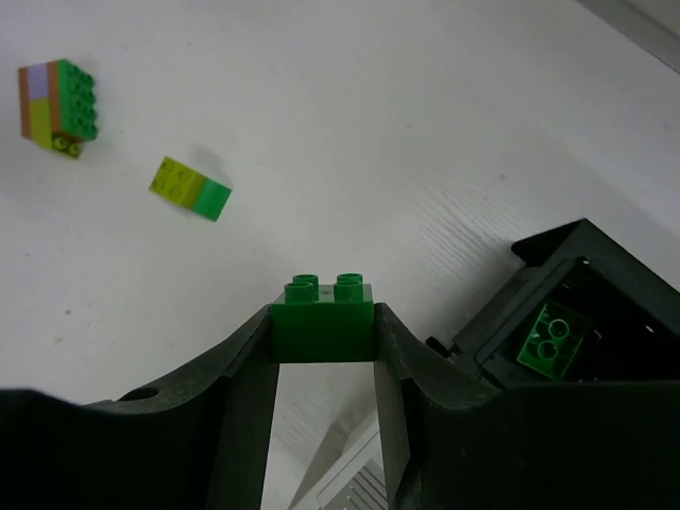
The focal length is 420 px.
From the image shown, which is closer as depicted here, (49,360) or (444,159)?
(444,159)

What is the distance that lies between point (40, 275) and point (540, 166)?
0.455 m

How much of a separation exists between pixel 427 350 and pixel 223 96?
0.345 m

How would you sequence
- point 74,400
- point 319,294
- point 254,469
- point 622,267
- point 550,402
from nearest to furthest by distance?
1. point 550,402
2. point 254,469
3. point 319,294
4. point 622,267
5. point 74,400

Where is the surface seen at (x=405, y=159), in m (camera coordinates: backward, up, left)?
(-0.348, 0.081, -0.052)

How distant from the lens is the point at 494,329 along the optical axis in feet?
0.681

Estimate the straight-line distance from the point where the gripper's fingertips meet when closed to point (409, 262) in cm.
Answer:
20.4

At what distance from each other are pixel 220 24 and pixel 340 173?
0.179m

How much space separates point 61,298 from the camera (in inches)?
15.25

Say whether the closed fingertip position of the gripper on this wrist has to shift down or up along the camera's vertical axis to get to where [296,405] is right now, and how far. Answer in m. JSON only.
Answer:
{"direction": "down", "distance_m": 0.104}

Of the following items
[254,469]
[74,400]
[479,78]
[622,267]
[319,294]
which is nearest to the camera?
[254,469]

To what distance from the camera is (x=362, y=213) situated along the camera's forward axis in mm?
351

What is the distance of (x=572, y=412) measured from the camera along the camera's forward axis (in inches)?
1.29

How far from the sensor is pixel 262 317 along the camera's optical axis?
0.417ft

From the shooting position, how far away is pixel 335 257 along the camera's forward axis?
35.2cm

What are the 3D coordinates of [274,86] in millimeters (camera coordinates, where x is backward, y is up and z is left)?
(-367, 151, 59)

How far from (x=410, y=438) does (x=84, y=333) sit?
40.2cm

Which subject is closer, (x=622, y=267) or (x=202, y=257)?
(x=622, y=267)

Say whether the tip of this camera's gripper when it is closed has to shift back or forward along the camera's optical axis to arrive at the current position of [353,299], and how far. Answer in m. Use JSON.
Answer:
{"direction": "back", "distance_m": 0.019}

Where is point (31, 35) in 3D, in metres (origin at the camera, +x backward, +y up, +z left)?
(-0.407, 0.218, 0.304)

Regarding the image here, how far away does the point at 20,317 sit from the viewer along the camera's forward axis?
39.2cm

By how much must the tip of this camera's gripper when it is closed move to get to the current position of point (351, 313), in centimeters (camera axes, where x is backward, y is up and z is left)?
(2.1, 0.2, -0.8)

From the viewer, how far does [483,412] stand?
0.041 metres

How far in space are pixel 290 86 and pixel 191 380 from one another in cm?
33.3

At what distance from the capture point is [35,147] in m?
0.400

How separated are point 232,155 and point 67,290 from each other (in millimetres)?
200

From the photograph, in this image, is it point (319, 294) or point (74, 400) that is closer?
point (319, 294)
